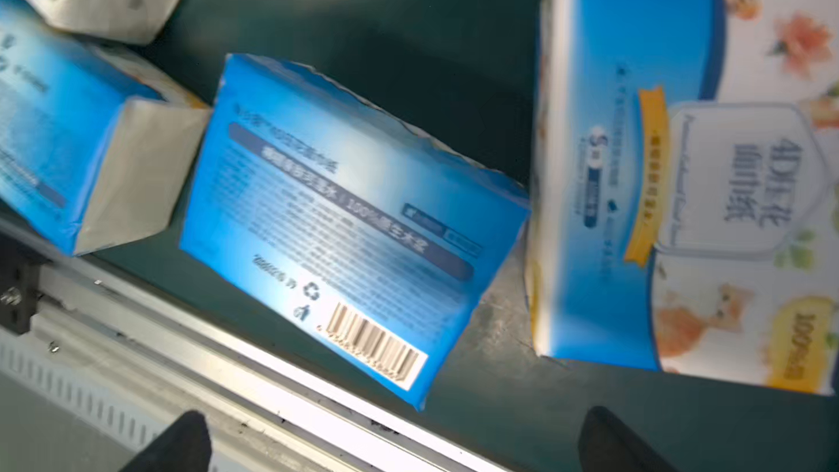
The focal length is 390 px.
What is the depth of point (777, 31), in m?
0.113
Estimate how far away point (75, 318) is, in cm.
30.9
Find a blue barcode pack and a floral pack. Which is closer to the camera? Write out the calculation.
Blue barcode pack: at (364, 229), depth ≈ 15.5 cm
Floral pack: at (717, 56), depth ≈ 11.7 cm
Comparison: 11.7 < 15.5
Answer: floral pack
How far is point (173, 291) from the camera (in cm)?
27.9
